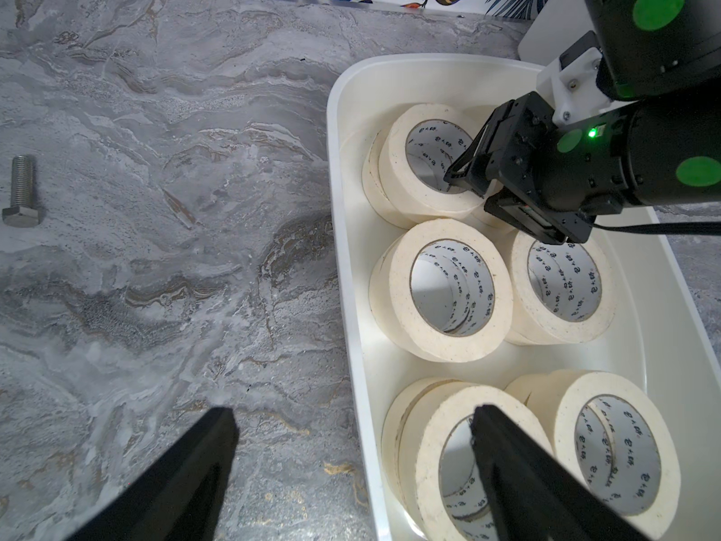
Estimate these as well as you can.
Depth-wise, along the approach, the loose bolt near (21, 192) lies in front of the fingers by 8.0 in.
Pointing the fingers straight at the loose bolt near (21, 192) calls for a shift of 11.8 in to the left and 0.4 in up.
